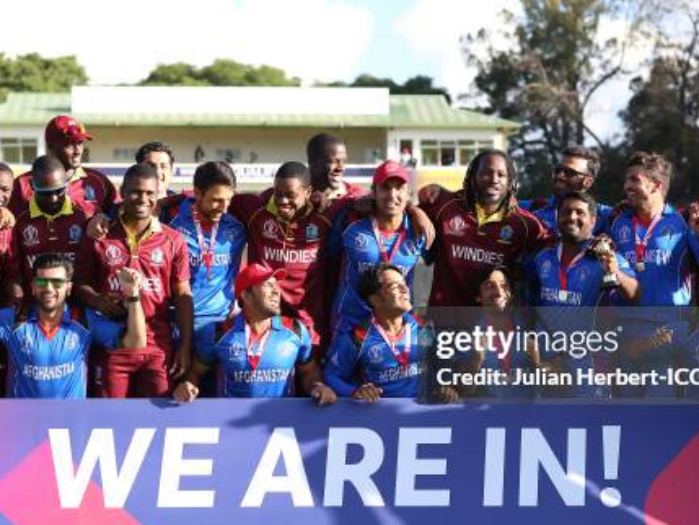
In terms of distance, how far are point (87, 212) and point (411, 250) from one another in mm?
2187

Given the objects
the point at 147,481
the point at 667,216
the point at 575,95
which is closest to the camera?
the point at 147,481

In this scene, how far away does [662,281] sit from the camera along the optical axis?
736 cm

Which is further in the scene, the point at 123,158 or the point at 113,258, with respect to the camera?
the point at 123,158

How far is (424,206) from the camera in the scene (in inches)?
299

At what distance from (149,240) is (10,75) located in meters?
70.1

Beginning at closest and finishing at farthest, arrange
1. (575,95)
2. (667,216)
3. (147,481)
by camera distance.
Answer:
(147,481), (667,216), (575,95)

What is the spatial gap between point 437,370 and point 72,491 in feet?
7.09

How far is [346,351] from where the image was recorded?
6.70 meters

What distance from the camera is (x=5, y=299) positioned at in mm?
7233

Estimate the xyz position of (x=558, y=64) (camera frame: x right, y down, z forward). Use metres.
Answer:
(9.45, -8.97, 52.32)

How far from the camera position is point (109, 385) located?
6825 millimetres

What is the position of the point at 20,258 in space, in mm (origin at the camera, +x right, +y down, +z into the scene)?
(-2127, -26, 7394)

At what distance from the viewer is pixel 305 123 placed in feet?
190

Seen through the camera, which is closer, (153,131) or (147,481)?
(147,481)

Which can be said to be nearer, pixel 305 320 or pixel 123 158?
pixel 305 320

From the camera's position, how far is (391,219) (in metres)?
7.19

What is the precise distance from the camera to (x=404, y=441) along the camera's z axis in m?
6.34

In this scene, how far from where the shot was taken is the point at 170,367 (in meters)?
6.98

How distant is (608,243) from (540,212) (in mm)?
1241

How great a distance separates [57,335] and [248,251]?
4.77ft

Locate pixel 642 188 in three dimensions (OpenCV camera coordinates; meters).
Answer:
(1.87, -0.47, 7.38)

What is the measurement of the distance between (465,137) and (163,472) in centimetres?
5260
